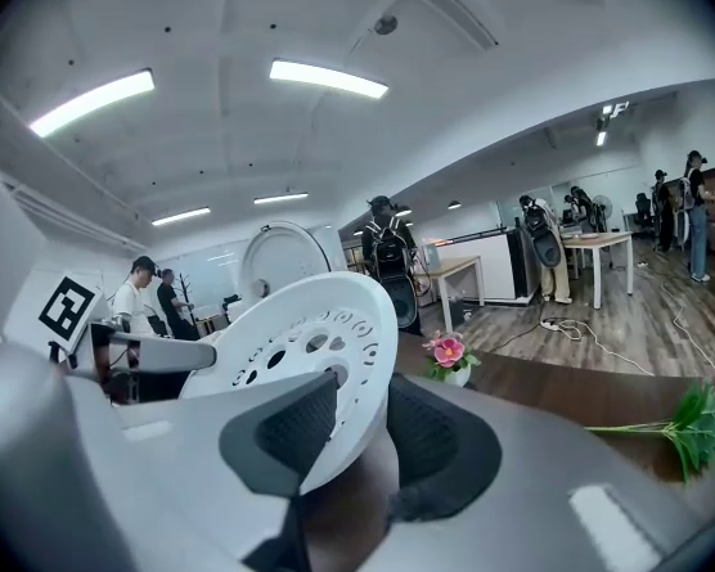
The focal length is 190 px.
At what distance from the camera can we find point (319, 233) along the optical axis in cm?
577.5

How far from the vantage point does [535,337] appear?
4.582 feet

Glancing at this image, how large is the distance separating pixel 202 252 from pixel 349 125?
4571 millimetres

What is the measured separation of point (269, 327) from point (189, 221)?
5874 millimetres

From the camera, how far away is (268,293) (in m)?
0.434

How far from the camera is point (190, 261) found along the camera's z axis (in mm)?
4093

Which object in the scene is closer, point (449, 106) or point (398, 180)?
point (449, 106)

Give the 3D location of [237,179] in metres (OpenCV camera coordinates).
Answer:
(-2.841, -2.480, 3.802)

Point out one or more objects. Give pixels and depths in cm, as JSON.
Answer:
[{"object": "pink flower", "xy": [448, 352], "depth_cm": 37.9}]

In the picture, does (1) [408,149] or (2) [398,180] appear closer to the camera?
(1) [408,149]

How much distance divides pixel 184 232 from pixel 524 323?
6859 mm

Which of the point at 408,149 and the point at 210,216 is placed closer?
the point at 408,149

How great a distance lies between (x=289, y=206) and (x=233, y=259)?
84.08 inches

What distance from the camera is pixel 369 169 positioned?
12.198 ft

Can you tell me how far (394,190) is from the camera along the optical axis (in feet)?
11.272

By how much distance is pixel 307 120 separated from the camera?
105.54 inches

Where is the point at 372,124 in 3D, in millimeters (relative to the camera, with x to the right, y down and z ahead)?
(263, -3092, 3037)

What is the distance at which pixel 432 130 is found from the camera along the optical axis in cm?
231.0
